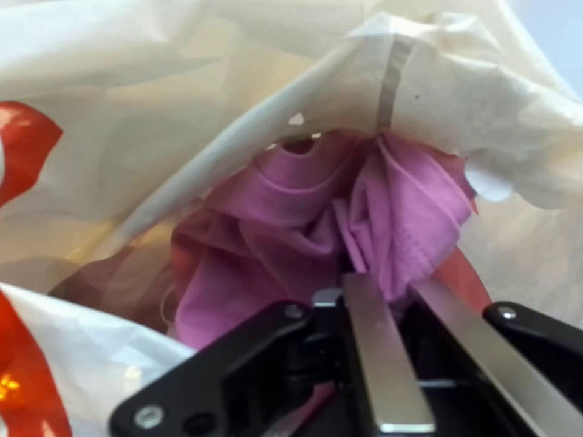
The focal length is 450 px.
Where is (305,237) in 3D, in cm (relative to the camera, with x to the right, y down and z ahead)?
(0.5, 0.6, 15.4)

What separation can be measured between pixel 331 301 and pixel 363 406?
4.7 centimetres

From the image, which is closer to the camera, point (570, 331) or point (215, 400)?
point (215, 400)

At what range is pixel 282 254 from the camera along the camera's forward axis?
0.154 m

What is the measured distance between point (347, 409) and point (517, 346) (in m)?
0.056

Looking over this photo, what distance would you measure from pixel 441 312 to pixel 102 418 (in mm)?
108

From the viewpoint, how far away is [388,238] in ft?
0.447

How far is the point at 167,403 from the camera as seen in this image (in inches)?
3.23

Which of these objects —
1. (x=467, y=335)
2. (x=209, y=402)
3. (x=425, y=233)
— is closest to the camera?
(x=209, y=402)

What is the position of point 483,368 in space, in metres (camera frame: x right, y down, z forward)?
(0.040, 0.031, 0.092)

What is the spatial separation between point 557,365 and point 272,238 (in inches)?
3.47

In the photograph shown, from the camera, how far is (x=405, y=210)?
13.3cm

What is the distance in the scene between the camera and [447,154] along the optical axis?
0.144 metres

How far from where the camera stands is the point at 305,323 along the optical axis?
0.116 metres

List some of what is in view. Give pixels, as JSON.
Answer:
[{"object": "white plastic bag", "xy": [505, 115]}]

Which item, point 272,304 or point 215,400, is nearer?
point 215,400

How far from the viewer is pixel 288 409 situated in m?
0.118

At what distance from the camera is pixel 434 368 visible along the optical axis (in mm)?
117
